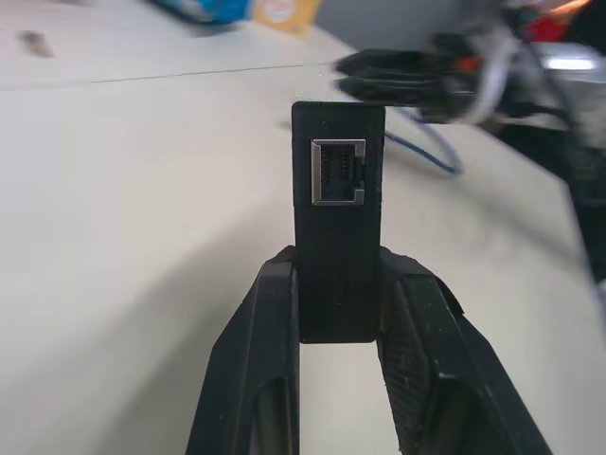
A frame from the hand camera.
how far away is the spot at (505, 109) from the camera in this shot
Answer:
10.8 inches, roughly.
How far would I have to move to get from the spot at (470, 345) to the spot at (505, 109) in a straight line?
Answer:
The distance is about 10.5 inches.
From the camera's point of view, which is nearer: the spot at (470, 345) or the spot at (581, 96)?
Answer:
Should be the spot at (470, 345).
